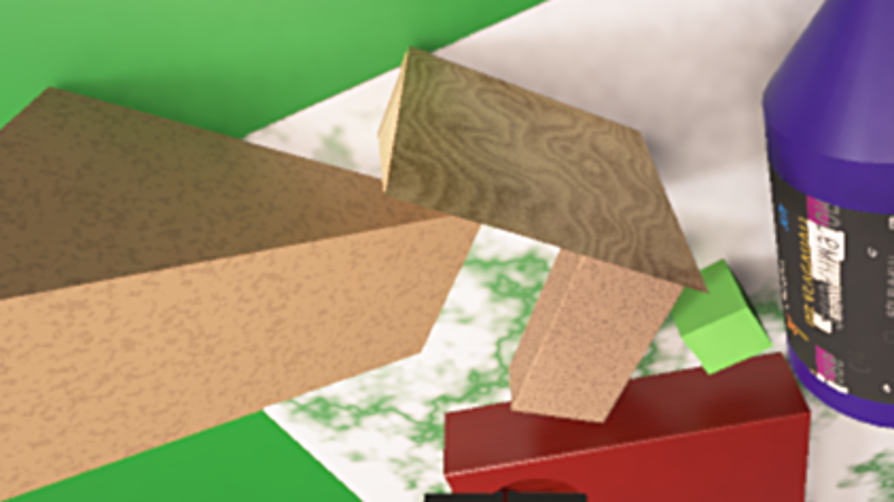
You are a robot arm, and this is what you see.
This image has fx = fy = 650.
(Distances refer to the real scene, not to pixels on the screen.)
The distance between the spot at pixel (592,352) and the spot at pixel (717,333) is 0.049 meters.
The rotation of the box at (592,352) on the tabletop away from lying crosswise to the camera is 77 deg.
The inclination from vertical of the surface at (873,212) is 56 deg.
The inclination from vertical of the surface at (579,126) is 0 deg.
